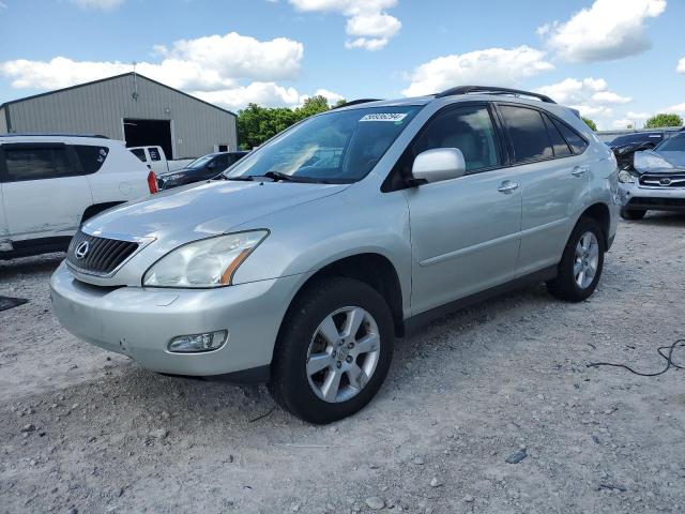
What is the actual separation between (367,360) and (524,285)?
1.78 metres

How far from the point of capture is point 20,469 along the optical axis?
258 cm

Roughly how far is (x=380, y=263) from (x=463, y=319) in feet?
5.40

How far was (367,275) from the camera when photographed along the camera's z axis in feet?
10.4

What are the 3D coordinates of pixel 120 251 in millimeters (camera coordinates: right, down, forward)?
(-1072, -28, 2727)

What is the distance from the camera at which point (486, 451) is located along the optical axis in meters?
2.66

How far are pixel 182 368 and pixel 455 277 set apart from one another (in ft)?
5.86

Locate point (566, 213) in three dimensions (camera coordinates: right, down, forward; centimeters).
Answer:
(178, -34, 448)

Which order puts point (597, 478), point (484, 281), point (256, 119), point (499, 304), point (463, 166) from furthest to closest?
point (256, 119) → point (499, 304) → point (484, 281) → point (463, 166) → point (597, 478)

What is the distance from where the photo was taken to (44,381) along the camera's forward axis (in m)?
3.53

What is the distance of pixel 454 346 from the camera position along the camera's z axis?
13.1 ft

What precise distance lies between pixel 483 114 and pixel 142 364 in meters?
2.80

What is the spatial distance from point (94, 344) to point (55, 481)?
627 millimetres

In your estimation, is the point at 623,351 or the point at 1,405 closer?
the point at 1,405

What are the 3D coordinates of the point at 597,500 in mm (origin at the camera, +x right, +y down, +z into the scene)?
(1029, 982, 2277)

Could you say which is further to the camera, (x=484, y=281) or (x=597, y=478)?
(x=484, y=281)

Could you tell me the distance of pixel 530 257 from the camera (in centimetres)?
420

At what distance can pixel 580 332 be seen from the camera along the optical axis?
4.22 m

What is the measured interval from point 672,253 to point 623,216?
3.63 metres

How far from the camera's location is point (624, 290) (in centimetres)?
533

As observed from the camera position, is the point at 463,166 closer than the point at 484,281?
Yes

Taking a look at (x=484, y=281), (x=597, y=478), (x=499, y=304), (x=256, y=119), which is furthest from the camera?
(x=256, y=119)

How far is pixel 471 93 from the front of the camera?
4.06 m
